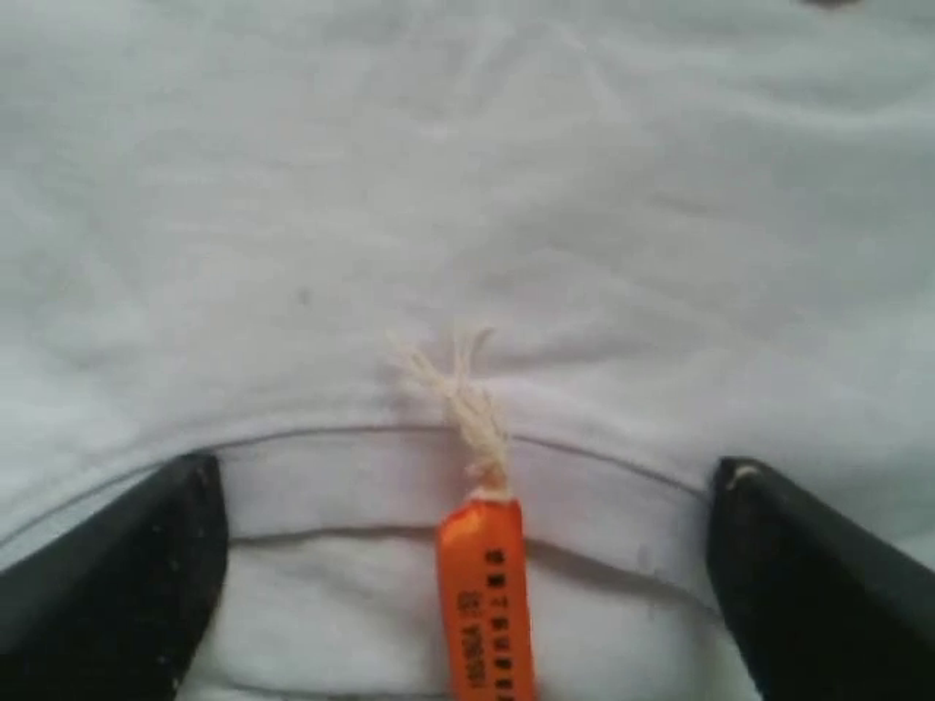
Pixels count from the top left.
**Question:** Need the left-right offset of the T-shirt at pixel (x=677, y=193) wrt the fingertips. Answer in centimetres.
**Answer:** right by 3.0 cm

**Question:** Work out how far the T-shirt at pixel (x=677, y=193) is from the camera's viewpoint. Answer in centimetres.
**Answer:** 10.6 cm

**Question:** To aim at the T-shirt at pixel (x=677, y=193), must I shift up or down in what my camera sees?
**Answer:** up

